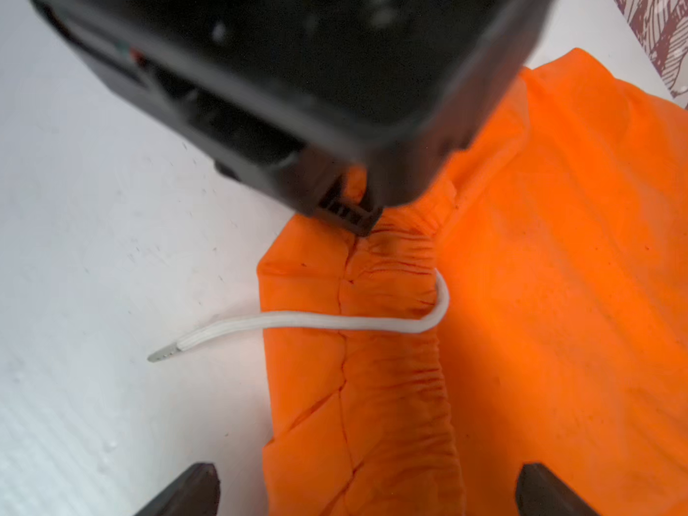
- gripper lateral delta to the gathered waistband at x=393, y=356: Right: 0.5in.
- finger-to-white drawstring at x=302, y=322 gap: 2.6in.
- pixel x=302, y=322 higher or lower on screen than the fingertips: Higher.
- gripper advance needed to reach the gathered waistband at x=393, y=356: 2.1in.
